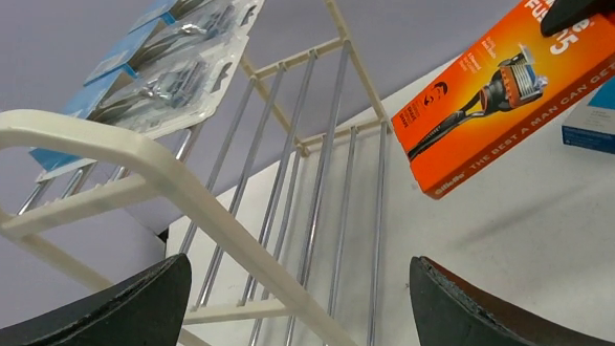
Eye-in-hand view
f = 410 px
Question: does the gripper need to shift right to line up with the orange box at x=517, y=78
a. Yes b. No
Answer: a

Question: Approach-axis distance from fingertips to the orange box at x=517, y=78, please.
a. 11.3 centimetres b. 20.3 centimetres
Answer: b

